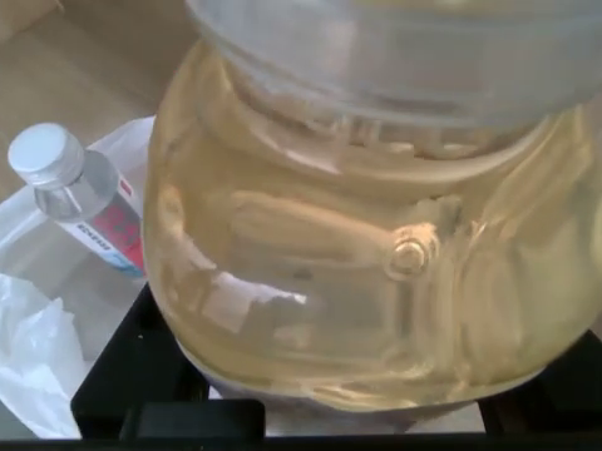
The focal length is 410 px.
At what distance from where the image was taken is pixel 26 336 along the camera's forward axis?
0.287 m

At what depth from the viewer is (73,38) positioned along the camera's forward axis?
0.588 meters

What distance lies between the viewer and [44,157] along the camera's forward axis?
0.810 ft

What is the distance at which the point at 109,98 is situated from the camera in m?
0.529

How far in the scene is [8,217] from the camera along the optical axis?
31.8cm

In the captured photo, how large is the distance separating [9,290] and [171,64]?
1.207 ft

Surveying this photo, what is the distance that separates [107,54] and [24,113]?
0.449 ft

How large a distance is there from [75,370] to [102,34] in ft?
1.651

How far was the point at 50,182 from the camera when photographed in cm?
25.4

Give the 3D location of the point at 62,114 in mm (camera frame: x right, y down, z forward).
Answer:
(-310, -144, 520)

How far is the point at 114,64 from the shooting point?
55.7 centimetres

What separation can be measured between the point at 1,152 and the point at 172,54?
251 millimetres

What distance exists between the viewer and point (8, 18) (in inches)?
23.63

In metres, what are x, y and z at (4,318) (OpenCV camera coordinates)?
(-0.217, 0.068, 0.291)

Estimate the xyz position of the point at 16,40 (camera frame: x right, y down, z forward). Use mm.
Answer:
(-423, -276, 593)

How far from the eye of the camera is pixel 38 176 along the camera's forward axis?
0.806ft

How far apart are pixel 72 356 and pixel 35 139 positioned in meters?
0.156
